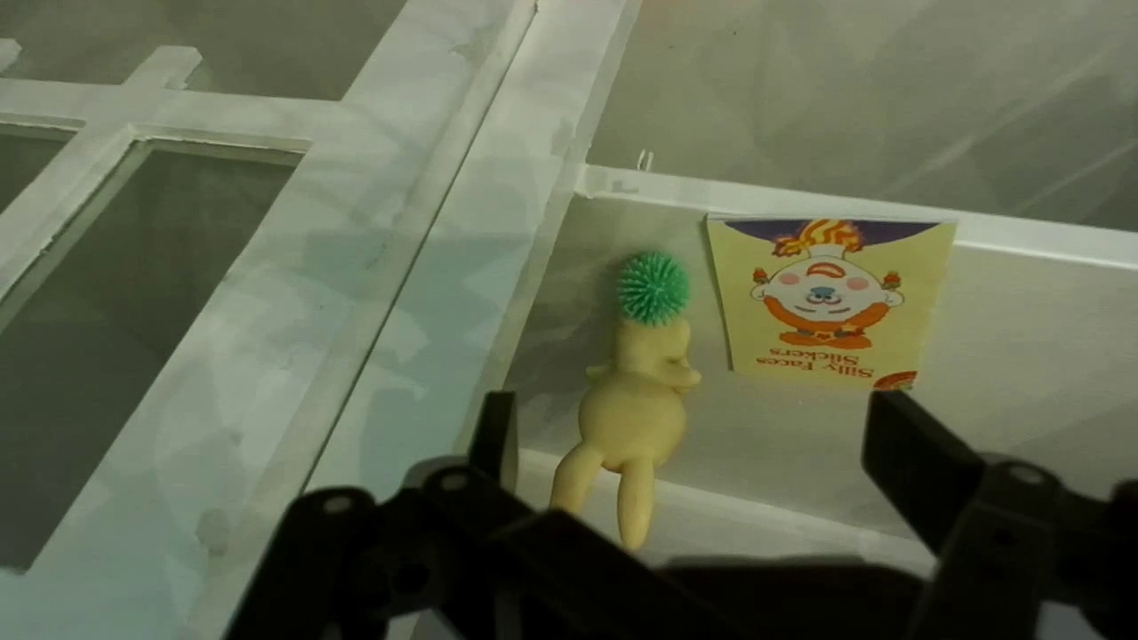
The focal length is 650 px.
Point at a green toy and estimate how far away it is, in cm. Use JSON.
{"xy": [653, 287], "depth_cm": 33.3}
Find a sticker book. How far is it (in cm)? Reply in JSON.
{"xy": [827, 299], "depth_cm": 33.6}
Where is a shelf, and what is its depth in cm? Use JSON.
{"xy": [1023, 373], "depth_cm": 34.1}
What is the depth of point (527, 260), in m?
0.26
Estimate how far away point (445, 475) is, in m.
0.12
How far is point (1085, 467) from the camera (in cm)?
39.9
